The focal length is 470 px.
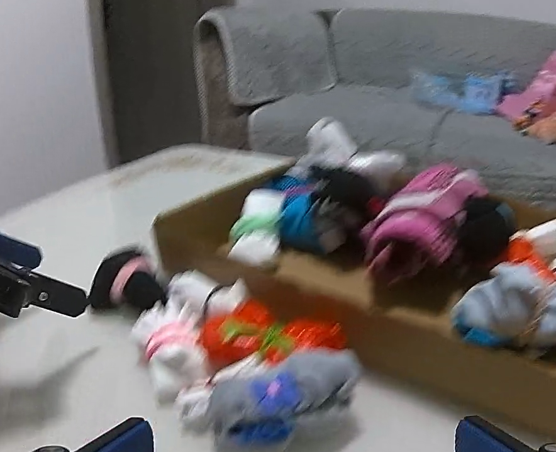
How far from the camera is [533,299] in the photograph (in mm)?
237

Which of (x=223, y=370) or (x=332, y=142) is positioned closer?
(x=223, y=370)

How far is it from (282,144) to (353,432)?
123.8 centimetres

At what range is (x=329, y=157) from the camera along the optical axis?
423mm

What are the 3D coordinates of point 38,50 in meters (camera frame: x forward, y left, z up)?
(1.380, 0.810, 0.634)

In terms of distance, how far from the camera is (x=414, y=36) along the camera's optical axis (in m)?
1.599

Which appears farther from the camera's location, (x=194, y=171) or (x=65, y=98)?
(x=65, y=98)

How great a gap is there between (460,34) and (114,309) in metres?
1.585

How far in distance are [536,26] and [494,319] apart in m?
1.528

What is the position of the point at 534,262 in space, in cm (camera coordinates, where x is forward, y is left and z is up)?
(29.4, -17.9, -2.0)

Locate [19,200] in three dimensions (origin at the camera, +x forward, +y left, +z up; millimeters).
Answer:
(1460, 894, 124)

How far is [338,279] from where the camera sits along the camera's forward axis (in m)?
0.345

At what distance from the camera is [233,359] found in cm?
24.5

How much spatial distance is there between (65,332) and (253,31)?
132.3 centimetres

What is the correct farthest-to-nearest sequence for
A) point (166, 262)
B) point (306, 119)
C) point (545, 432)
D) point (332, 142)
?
point (306, 119) > point (332, 142) > point (166, 262) > point (545, 432)

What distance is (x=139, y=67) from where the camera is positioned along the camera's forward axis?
2.393 m

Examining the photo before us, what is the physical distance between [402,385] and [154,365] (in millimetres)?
141

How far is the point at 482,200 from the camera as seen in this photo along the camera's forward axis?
1.014ft

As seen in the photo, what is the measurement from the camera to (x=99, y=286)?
1.057ft

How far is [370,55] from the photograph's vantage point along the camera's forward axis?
1.707m

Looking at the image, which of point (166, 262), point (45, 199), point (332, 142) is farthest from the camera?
point (45, 199)

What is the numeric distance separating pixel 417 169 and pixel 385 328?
1001 mm

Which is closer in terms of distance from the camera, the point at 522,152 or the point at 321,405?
the point at 321,405
